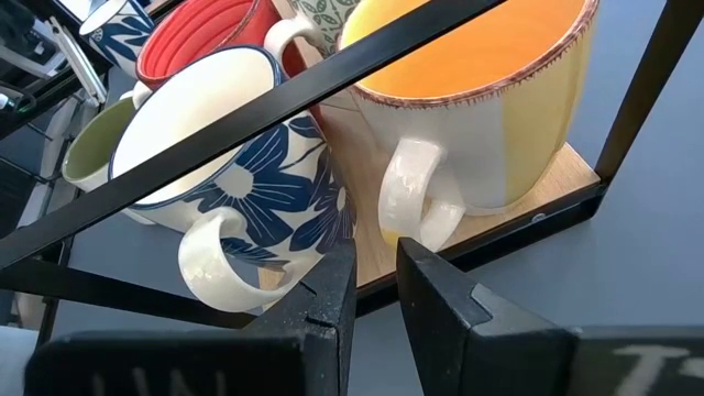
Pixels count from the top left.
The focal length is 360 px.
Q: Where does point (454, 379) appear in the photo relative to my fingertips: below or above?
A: below
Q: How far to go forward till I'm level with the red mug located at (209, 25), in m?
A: 0.16 metres
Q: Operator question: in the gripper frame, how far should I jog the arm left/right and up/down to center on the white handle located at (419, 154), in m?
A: 0.02 metres to the right and 0.02 metres up
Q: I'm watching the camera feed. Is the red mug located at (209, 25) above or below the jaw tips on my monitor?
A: above
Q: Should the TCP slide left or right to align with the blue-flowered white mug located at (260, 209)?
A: left
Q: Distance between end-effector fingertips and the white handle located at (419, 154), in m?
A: 0.06 metres
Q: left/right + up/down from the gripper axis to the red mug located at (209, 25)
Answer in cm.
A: 11 centimetres to the left and 8 centimetres up
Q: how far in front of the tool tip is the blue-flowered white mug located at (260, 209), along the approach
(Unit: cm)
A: 4 centimetres
